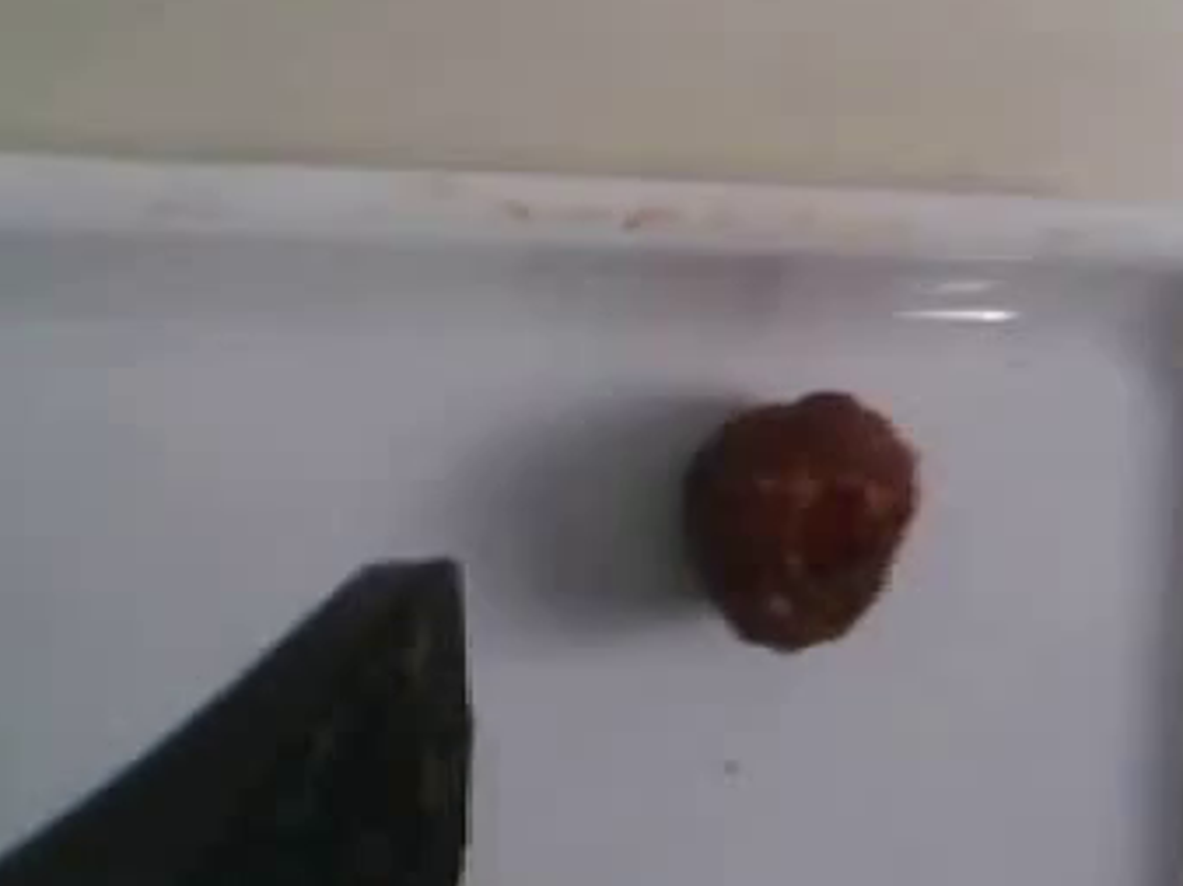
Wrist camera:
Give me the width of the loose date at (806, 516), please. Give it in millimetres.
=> 23 millimetres
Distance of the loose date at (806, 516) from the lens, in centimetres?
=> 17.2 centimetres
